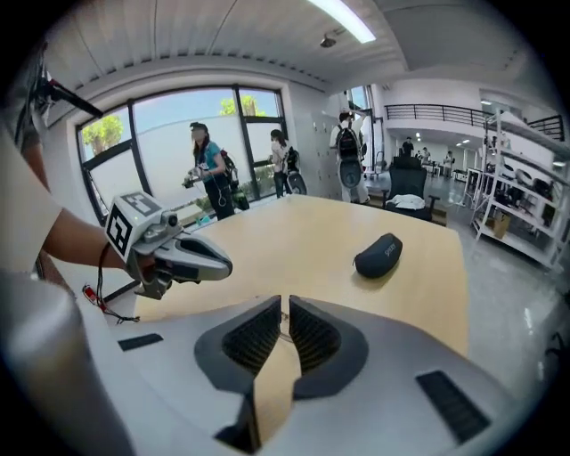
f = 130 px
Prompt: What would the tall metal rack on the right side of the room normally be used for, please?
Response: It is normally used for storing items on its shelves.

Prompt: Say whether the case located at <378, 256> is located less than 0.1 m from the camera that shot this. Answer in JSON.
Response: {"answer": false}

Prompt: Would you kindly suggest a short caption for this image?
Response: Gripper's view across a bright workspace

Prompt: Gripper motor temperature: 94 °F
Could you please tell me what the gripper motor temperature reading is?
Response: The gripper motor temperature reads 94 °F.

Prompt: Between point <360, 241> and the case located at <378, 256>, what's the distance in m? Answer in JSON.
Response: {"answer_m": 0.15}

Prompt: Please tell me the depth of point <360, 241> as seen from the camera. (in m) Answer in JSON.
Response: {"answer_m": 0.39}

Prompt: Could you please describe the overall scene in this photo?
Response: A gripper's dark jaws point towards a light wooden table in a bright, spacious indoor room, with a dark case lying on the tabletop. To the left, an arm is holding or wearing another device with a black-and-white marker on it. Several people stand in the background near large windows, and there are metal shelves on the right.

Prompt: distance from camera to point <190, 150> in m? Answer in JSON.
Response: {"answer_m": 1.65}

